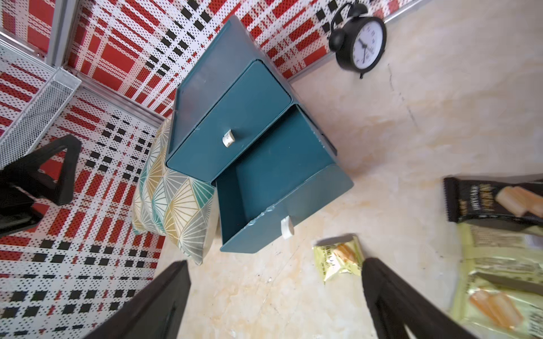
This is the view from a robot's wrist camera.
In the wrist camera image, what side-to-side and up-down translation aligns the tool tip with the top drawer at (255, 101) (centimeters)? Answer: left by 2.4 cm / up by 4.8 cm
Compute the lateral displacement of the black packet at (470, 195) from the center of the fingertips. Use centimeters. Answer: right by 22.1 cm
How far do the arm's fingertips sit from the yellow packet at (338, 258) (centimeters)? Answer: 20.5 cm
Checking: how far is the black packet at (470, 195) from my camera right now (centimeters)? Answer: 21.4 cm
What advance is still needed to bring the fingertips level with the top drawer at (255, 101) (centimeters)? Answer: 19.1 cm
